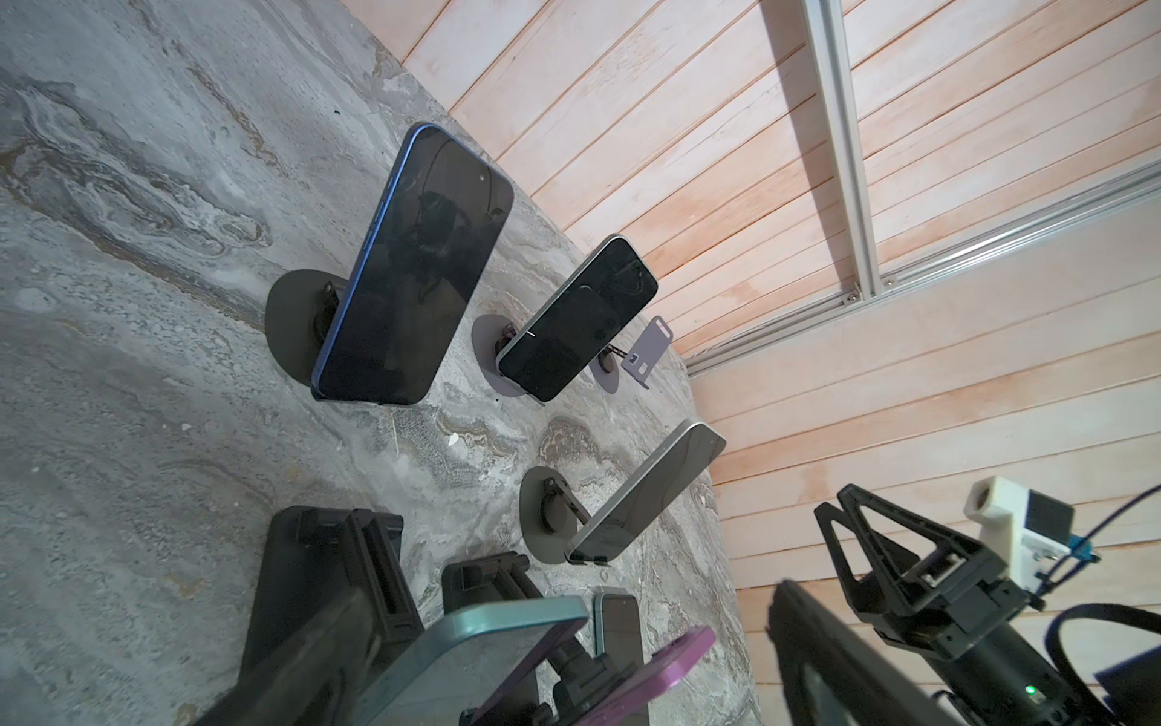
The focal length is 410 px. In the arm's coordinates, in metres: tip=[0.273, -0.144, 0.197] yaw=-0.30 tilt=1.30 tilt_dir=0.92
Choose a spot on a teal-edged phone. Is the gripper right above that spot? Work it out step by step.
Teal-edged phone: at (478, 640)
Going straight down, the gripper lands at: (465, 619)
Gap right in the picture ≈ 0.007 m
Gap up in the picture ≈ -0.004 m
Picture right, in the arm's axes = (cos(yaw), sin(yaw)) = (cos(-0.30), sin(-0.30)) = (0.955, -0.296)
Picture up, in the arm's axes = (-sin(yaw), cos(yaw)) = (0.296, 0.955)
Move = gap right × picture right + gap up × picture up = 0.007 × (0.955, -0.296) + (-0.004) × (0.296, 0.955) = (0.006, -0.006) m
Goal = tip + move = (0.273, -0.144) + (0.006, -0.006) = (0.279, -0.150) m
Distance to move = √(0.006² + (-0.006)²) = 0.008 m
Lined up (within 0.02 m)? 0.008 < 0.02, so yes
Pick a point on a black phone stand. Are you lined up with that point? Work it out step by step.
Black phone stand: at (352, 566)
Going straight down, the gripper lands at: (465, 619)
Gap right in the picture ≈ 0.011 m, after correcting for the viewing angle (in raw pixels, the point is left of the landing spot)
Gap up in the picture ≈ 0.031 m
Picture right, in the arm's axes = (cos(yaw), sin(yaw)) = (cos(-0.30), sin(-0.30)) = (0.955, -0.296)
Picture up, in the arm's axes = (-sin(yaw), cos(yaw)) = (0.296, 0.955)
Move = gap right × picture right + gap up × picture up = 0.011 × (0.955, -0.296) + 0.031 × (0.296, 0.955) = (0.020, 0.026) m
Goal = tip + move = (0.273, -0.144) + (0.020, 0.026) = (0.293, -0.118) m
Distance to move = √(0.020² + 0.026²) = 0.033 m
Lined up (within 0.02 m)? 0.033 ≥ 0.02, so no
